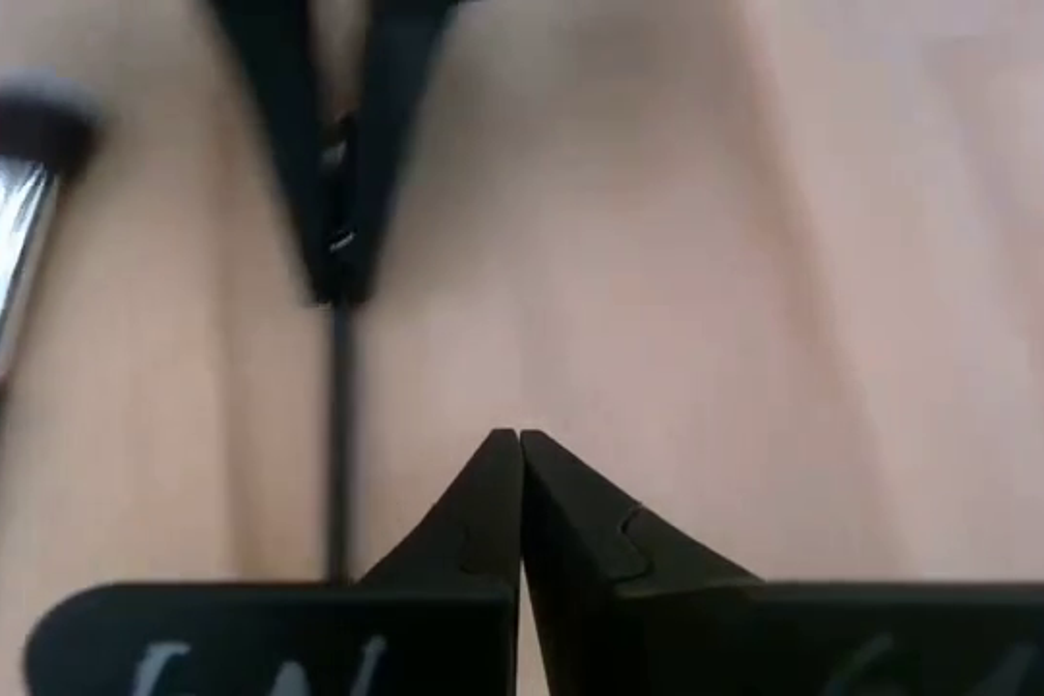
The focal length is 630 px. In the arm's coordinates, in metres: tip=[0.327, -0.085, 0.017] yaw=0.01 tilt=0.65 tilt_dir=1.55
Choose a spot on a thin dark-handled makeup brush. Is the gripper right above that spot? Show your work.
Thin dark-handled makeup brush: pixel (43, 118)
Spot straight below the gripper: (511, 476)
Gap right in the picture ≈ -0.102 m
Gap up in the picture ≈ 0.077 m
Picture right, in the arm's axes = (cos(yaw), sin(yaw)) = (cos(0.01), sin(0.01)) = (1.000, 0.010)
Picture up, in the arm's axes = (-sin(yaw), cos(yaw)) = (-0.010, 1.000)
Move = gap right × picture right + gap up × picture up = -0.102 × (1.000, 0.010) + 0.077 × (-0.010, 1.000) = (-0.103, 0.076) m
New position = tip + move = (0.327, -0.085) + (-0.103, 0.076) = (0.224, -0.009) m
Distance to move = √((-0.103)² + 0.076²) = 0.128 m
Lined up (within 0.02 m)? 0.128 ≥ 0.02, so no
